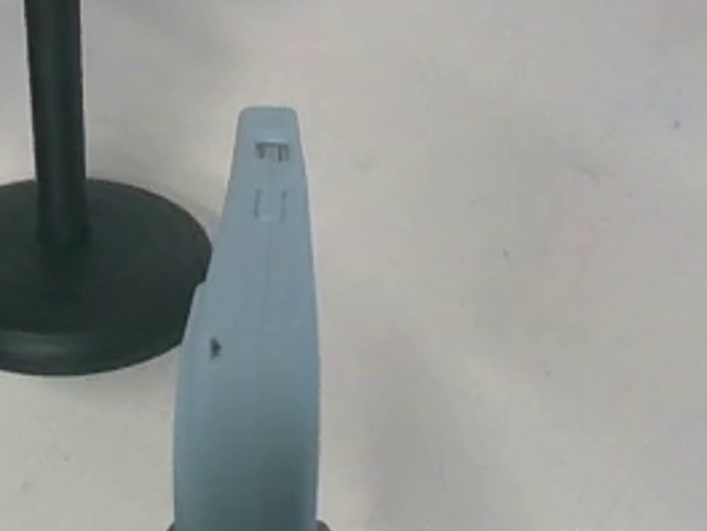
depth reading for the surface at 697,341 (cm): 39
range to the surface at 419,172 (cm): 42
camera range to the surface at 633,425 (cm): 39
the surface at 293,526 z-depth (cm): 10
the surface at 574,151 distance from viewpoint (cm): 42
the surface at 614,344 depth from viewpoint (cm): 40
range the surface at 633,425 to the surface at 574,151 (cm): 11
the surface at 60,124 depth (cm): 33
